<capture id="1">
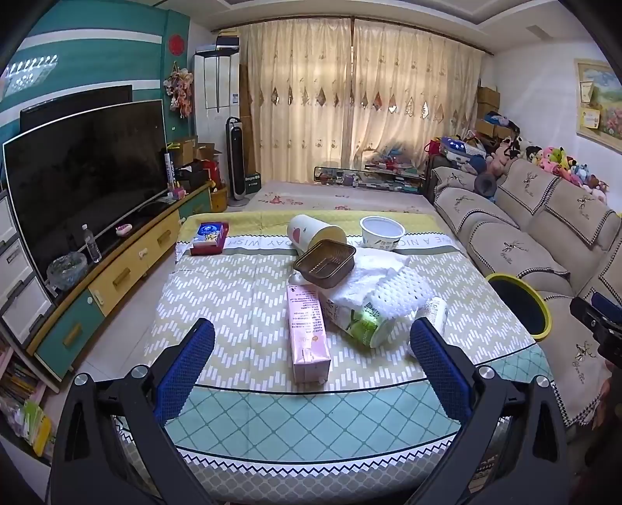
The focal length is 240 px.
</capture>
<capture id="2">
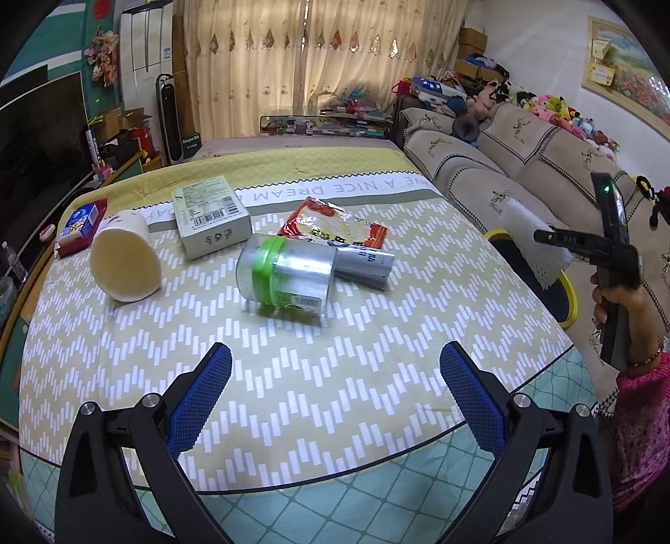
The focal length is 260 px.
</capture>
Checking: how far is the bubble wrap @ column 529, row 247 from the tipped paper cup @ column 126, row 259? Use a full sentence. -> The bubble wrap @ column 529, row 247 and the tipped paper cup @ column 126, row 259 are 0.49 m apart.
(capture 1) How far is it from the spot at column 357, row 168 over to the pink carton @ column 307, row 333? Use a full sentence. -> In the real scene, the spot at column 357, row 168 and the pink carton @ column 307, row 333 are separated by 2.80 m, point to point.
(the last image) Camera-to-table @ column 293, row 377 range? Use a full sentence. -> From where the picture was taken, the table @ column 293, row 377 is about 0.17 m away.
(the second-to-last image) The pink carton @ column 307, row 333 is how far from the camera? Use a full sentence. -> From where the picture was taken, the pink carton @ column 307, row 333 is about 0.25 m away.
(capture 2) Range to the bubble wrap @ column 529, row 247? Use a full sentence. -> In camera coordinates, the bubble wrap @ column 529, row 247 has a depth of 0.30 m.
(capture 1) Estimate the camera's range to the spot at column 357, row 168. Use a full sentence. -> The camera's distance to the spot at column 357, row 168 comes out to 2.73 m.
